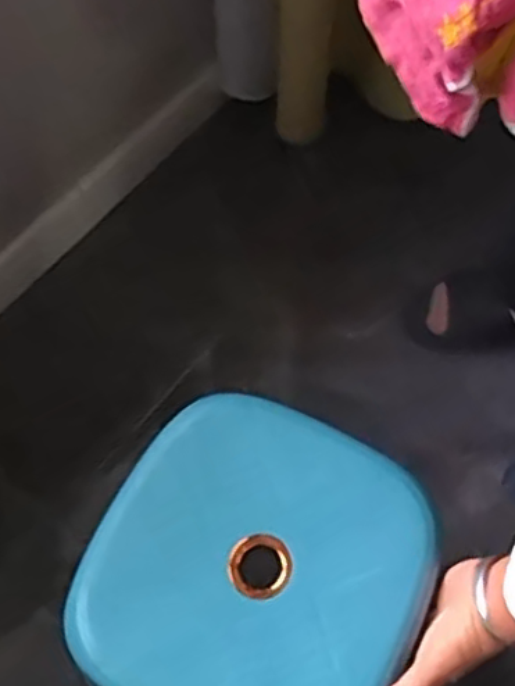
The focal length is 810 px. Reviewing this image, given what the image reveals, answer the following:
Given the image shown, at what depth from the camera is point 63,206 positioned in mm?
1035

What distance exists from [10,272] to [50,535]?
32.2cm

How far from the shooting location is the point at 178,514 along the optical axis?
25.54 inches

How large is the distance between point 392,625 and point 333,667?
54mm

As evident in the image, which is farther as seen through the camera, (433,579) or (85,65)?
(85,65)

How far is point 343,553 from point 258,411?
0.136 metres

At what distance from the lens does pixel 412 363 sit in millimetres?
999

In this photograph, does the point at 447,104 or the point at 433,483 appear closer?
the point at 447,104

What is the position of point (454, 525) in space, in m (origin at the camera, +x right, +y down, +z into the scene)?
(0.225, 0.208, 0.911)

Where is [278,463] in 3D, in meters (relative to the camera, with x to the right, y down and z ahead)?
(0.018, 0.099, 0.670)

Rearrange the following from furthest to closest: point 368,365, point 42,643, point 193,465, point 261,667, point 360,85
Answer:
point 360,85, point 368,365, point 42,643, point 193,465, point 261,667

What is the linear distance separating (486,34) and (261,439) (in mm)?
357

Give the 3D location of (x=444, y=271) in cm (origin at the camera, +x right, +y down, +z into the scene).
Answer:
(24.5, -9.3, 103.7)

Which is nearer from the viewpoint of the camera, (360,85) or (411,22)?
(411,22)

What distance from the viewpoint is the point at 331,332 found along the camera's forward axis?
103.1 cm

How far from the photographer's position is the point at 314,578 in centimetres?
63.3

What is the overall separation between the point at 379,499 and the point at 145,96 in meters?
0.655

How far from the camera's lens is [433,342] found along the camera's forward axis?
100.6 centimetres

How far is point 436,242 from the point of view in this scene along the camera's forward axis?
40.56 inches

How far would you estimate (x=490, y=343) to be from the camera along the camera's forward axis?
3.256ft

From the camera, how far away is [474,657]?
55.2cm

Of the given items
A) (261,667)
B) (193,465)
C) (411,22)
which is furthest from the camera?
(193,465)

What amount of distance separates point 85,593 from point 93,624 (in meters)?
0.023
